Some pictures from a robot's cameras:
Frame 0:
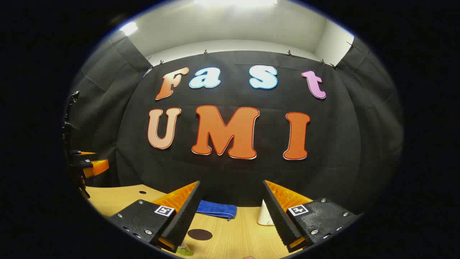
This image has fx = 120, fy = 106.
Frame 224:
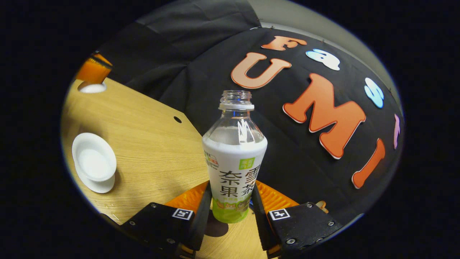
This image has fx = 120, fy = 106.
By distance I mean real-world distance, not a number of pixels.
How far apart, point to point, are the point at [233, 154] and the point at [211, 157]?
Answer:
~0.017m.
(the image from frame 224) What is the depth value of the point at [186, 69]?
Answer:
~0.621m.
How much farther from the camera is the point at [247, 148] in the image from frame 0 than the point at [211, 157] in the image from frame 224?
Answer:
0.402m.
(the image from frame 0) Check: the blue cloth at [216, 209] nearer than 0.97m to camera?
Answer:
Yes.
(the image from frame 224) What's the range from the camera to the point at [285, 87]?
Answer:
~0.365m.
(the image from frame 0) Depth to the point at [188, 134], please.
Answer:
~0.539m.
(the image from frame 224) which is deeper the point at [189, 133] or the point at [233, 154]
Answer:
The point at [189, 133].
